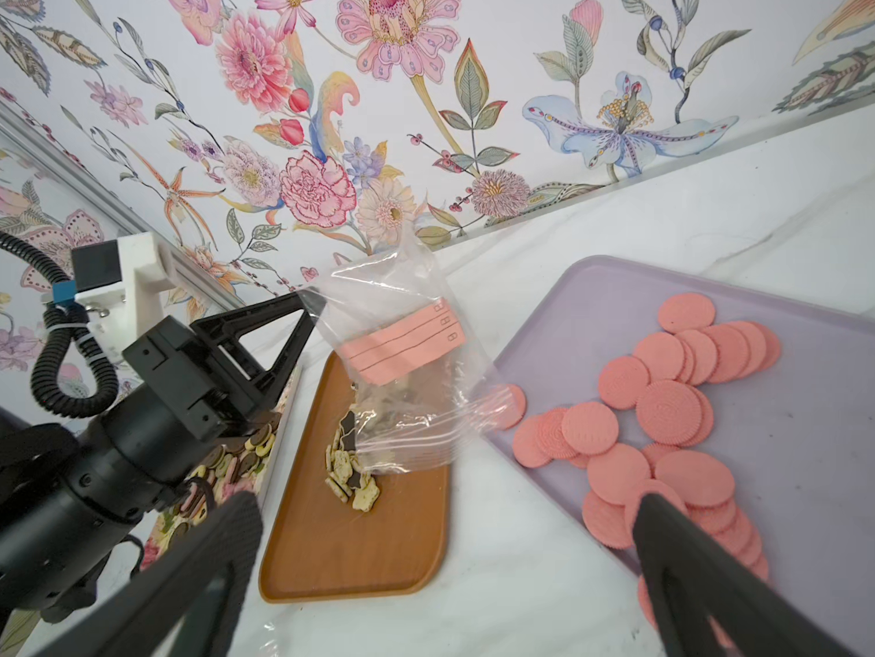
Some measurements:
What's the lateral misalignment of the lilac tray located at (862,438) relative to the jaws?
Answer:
About 25cm right.
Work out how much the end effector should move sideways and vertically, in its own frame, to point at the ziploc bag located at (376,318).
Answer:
Move 5cm left and 5cm down.
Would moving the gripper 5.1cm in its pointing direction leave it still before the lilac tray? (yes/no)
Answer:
yes
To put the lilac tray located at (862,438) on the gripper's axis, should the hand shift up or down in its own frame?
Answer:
It's down.
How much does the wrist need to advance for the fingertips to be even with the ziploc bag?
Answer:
Looks like 18cm.
